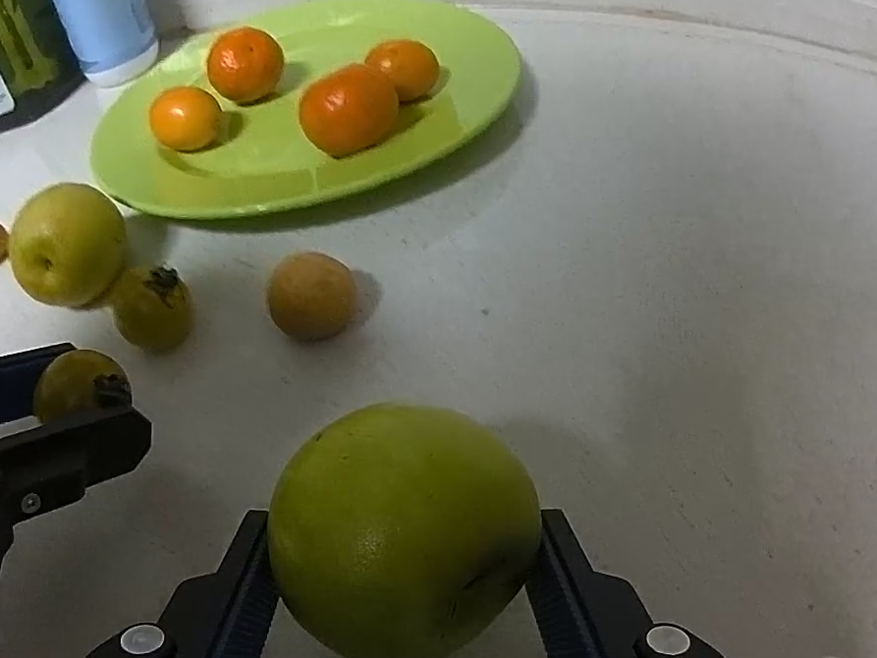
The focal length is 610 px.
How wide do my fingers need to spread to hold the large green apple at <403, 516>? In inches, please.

1.8 inches.

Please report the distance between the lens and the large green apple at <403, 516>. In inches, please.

3.4 inches.

